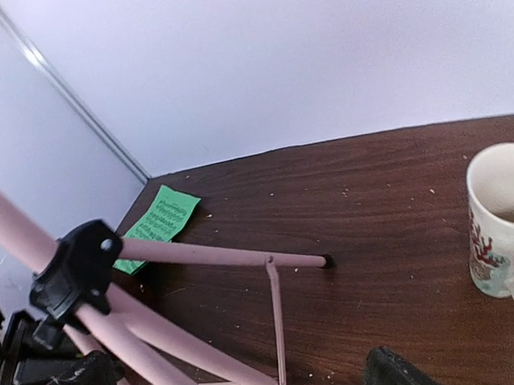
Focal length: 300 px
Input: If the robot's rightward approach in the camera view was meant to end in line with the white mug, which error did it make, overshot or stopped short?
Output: stopped short
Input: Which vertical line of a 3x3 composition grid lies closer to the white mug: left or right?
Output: right
